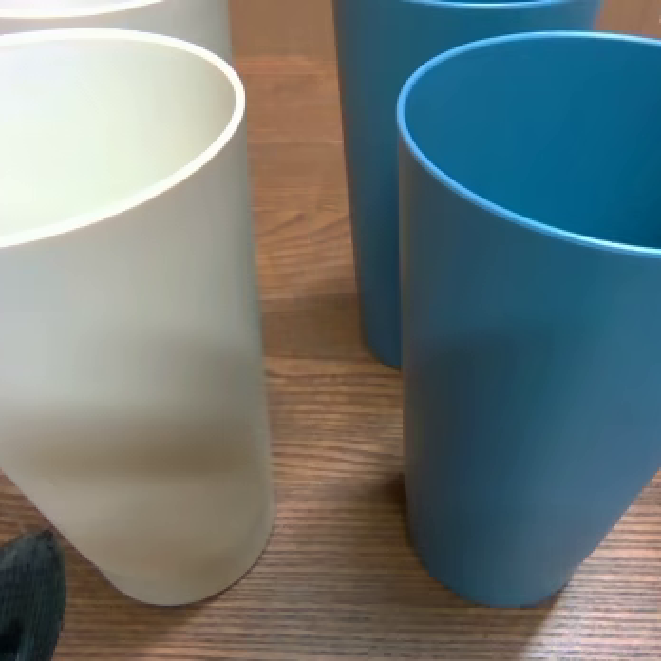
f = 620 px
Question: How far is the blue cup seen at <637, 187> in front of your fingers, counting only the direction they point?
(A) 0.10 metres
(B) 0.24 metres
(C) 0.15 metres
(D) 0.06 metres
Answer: A

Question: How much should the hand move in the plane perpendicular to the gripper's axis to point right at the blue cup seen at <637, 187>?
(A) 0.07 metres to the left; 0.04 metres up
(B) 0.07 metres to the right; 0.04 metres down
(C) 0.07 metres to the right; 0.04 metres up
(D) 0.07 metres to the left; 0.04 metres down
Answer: C

